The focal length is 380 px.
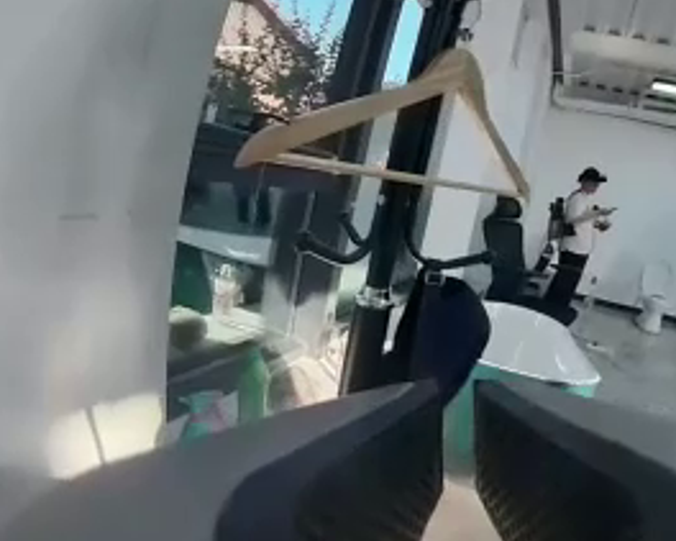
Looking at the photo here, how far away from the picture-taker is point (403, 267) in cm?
46.7

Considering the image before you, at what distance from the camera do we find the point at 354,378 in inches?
19.04

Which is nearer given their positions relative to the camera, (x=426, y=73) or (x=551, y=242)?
(x=426, y=73)

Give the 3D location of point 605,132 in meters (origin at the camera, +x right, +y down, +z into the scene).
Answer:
(2.846, -1.459, 3.309)

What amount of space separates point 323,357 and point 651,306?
3.769 m

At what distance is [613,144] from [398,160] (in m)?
4.201

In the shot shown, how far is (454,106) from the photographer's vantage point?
1.791 meters

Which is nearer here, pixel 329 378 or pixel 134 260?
pixel 134 260

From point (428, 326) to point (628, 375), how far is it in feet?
9.405

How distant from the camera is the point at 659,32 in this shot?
199.5cm

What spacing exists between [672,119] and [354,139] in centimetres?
385.9

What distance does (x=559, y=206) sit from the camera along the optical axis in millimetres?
3124

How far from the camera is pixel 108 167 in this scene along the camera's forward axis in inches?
15.97

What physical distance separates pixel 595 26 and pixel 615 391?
2997 millimetres

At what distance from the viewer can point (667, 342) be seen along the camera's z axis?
9.657ft

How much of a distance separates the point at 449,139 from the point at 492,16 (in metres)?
0.700

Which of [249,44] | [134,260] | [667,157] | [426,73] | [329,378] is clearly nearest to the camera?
[426,73]

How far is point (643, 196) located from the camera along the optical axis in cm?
318.4

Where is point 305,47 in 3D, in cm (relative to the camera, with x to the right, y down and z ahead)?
(-12.0, -62.6, 101.9)

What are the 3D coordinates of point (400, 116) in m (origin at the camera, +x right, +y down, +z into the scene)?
(0.066, -0.175, 0.415)

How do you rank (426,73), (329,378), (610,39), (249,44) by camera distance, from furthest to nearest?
(610,39)
(329,378)
(249,44)
(426,73)

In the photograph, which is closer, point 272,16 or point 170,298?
point 170,298

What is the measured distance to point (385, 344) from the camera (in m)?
0.487
